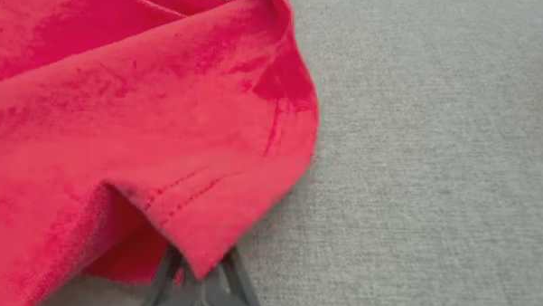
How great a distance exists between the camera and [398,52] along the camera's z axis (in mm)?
230

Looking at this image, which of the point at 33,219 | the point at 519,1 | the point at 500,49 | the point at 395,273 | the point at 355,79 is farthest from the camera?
the point at 519,1

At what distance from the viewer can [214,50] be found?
0.187 meters

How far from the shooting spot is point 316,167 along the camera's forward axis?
16.2 cm

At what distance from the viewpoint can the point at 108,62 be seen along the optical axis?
6.32 inches

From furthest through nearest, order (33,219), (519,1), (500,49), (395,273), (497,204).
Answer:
(519,1) → (500,49) → (497,204) → (395,273) → (33,219)

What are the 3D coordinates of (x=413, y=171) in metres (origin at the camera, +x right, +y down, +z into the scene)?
(0.048, 0.007, 0.164)

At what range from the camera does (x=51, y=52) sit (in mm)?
183

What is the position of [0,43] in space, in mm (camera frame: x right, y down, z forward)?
(-114, -47, 177)

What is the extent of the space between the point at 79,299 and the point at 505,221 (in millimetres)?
131

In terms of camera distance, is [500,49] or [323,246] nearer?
[323,246]

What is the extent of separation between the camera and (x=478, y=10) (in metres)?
0.278

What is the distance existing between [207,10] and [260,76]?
0.124 feet

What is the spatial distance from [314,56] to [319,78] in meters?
0.020

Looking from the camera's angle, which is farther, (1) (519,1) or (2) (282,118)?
(1) (519,1)

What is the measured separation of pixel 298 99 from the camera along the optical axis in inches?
7.13

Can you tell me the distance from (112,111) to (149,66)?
25mm

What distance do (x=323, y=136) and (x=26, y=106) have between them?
0.107 metres

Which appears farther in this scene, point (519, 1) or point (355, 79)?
point (519, 1)

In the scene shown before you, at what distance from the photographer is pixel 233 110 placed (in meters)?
0.171

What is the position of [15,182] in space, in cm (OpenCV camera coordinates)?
(-7.1, 0.8, 11.4)

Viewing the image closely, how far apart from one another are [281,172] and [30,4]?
5.41 inches

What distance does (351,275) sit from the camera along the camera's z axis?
129 mm
